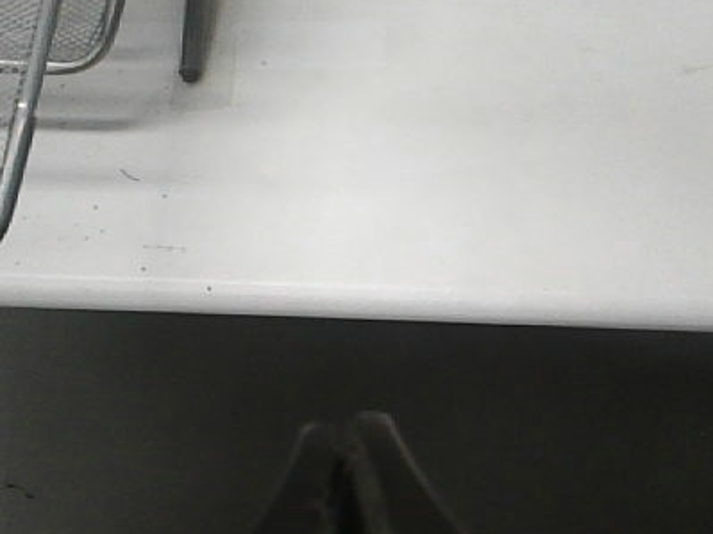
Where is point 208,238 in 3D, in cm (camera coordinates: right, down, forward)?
(-6.8, -1.3, 40.2)

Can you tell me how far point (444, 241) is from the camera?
0.395 m

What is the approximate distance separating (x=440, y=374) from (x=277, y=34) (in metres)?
0.631

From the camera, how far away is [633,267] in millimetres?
386

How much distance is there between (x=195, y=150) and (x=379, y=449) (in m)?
0.337

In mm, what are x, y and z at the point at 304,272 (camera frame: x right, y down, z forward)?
(-23, 2, 393)

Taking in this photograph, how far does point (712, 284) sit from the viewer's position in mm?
381

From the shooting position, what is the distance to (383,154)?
41.5 cm

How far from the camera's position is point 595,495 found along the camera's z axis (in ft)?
3.340

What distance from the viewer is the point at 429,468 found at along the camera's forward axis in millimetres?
1039

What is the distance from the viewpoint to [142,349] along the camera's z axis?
1.047m

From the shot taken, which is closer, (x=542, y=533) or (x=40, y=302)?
(x=40, y=302)

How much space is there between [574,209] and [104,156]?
0.222 meters

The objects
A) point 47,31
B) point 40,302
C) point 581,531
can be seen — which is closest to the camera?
point 47,31

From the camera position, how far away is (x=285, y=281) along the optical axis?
391mm

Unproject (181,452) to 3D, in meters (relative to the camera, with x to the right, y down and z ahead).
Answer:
(-0.214, 0.227, 1.079)

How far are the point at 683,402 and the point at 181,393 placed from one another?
60.6 centimetres

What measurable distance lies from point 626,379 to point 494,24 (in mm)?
638

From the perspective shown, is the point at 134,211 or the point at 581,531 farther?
the point at 581,531

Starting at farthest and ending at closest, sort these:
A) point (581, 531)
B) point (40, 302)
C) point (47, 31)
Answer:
point (581, 531)
point (40, 302)
point (47, 31)

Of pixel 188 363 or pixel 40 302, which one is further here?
pixel 188 363

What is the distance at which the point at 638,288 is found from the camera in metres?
0.382

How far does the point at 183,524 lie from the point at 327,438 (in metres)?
1.004
